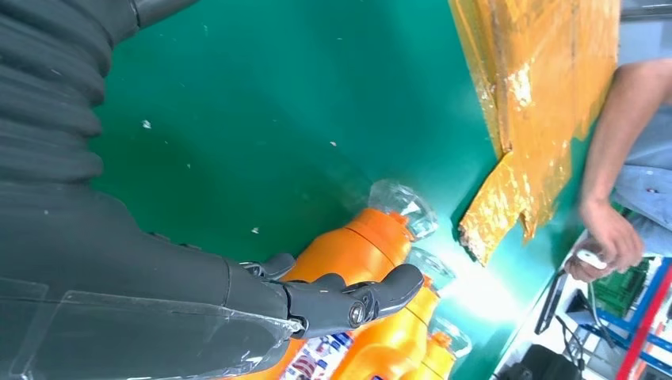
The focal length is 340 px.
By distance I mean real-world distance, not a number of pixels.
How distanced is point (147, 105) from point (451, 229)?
0.347 m

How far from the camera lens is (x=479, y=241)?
0.451m

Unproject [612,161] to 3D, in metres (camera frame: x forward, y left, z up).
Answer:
(0.618, -0.508, 0.061)

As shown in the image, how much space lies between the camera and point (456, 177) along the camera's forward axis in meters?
0.387

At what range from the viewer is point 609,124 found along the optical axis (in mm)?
607

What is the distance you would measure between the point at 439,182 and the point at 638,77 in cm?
48.8

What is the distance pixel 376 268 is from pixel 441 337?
21.3 centimetres

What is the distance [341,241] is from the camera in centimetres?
24.8

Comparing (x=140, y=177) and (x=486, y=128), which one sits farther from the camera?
(x=486, y=128)

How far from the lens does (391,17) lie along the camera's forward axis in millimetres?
264

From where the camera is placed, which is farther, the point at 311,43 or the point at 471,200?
the point at 471,200

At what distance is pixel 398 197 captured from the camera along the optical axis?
0.271 metres

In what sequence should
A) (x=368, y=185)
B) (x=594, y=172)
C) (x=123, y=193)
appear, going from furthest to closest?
(x=594, y=172) > (x=368, y=185) > (x=123, y=193)

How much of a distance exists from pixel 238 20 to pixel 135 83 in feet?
0.223

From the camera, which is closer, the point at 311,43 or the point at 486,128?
the point at 311,43

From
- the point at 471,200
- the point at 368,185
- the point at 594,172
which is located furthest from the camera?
the point at 594,172

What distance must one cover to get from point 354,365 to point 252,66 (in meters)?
0.244

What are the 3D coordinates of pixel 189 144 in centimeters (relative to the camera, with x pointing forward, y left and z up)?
(20.0, 8.6, 2.9)

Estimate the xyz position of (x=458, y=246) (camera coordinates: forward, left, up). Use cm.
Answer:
(43.8, -15.9, -6.7)

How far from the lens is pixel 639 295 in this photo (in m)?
2.224

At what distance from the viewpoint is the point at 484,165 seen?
16.46 inches

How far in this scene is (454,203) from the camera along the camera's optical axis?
1.312 ft

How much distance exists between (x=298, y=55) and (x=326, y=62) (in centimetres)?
2.3
